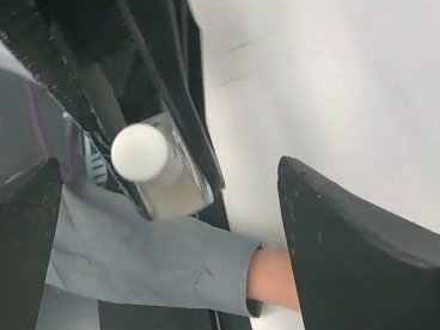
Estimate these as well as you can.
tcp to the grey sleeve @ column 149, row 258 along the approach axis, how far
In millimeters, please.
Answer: About 101 mm, forward only.
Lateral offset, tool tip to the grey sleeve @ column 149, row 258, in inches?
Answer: I'd say 0.9 in left.
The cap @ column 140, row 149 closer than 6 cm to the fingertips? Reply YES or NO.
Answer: YES
